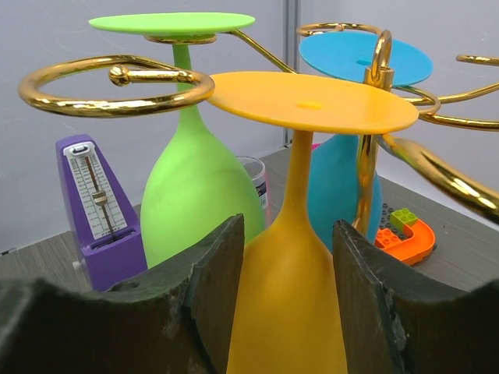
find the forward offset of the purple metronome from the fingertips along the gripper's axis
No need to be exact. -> 6 inches
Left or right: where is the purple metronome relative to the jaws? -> left
